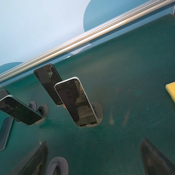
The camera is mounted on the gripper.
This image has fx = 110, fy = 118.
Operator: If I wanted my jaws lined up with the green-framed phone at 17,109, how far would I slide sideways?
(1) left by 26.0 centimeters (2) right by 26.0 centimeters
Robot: (1)
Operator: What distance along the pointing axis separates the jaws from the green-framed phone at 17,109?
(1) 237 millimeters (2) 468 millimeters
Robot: (1)
